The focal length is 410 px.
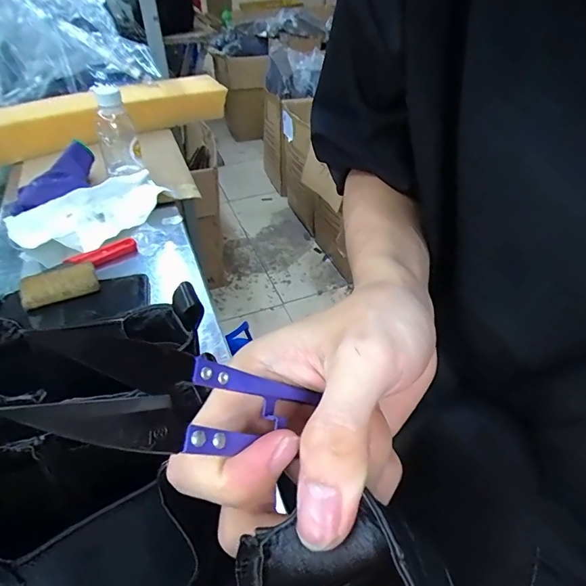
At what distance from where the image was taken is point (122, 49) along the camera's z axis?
0.854 meters

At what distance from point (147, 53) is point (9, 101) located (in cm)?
29.2

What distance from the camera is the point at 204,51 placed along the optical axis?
6.888 feet

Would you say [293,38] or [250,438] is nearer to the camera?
[250,438]

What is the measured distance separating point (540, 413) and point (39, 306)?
0.432m

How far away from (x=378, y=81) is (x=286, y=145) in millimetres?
1703

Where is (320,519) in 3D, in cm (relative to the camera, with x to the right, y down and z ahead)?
(0.8, 6.2, 11.2)

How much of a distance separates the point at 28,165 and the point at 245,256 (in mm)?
1009

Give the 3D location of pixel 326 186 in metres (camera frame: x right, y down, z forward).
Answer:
(0.113, -0.359, 1.373)

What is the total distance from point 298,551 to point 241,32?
9.047 ft

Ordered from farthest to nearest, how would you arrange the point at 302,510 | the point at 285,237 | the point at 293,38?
the point at 293,38
the point at 285,237
the point at 302,510

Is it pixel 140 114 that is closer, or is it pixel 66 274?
pixel 66 274

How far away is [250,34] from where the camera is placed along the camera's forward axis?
2.393 m

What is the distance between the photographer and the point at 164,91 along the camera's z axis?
2.566ft

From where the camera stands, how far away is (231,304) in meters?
1.448

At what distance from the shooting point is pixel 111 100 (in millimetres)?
542

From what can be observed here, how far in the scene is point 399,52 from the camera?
0.214 m

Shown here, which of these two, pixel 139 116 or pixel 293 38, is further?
pixel 293 38

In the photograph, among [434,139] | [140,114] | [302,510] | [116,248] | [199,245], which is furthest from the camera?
[199,245]

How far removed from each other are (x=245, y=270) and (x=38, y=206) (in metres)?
1.095

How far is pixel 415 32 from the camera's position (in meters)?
0.199

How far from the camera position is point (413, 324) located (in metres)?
0.145

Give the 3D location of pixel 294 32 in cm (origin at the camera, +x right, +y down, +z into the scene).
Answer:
(0.6, -147.7, 231.1)
